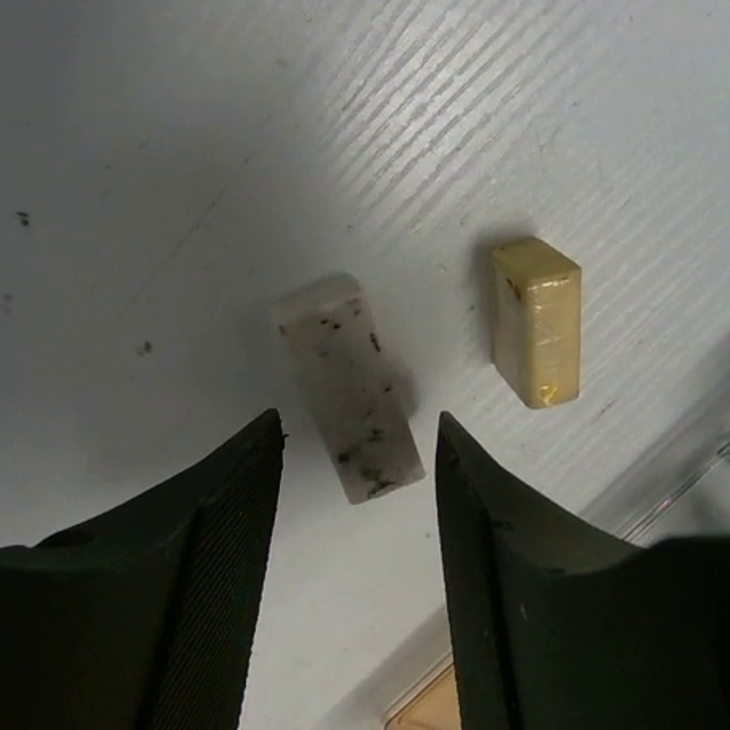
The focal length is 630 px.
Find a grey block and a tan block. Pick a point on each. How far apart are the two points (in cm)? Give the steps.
Grey block: at (351, 385), depth ~ 14.0 cm
Tan block: at (537, 322), depth ~ 13.1 cm
Difference in the image plane ~ 4.1 cm
Depth difference = 14.0 - 13.1 = 0.9 cm
Total distance = sqrt(difference in the image plane**2 + depth difference**2) = sqrt(4.1**2 + 0.9**2) = 4.2 cm
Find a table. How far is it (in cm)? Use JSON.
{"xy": [110, 200], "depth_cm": 12.2}
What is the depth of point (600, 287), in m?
0.155
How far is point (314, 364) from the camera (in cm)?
13.5
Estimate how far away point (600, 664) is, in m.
0.046
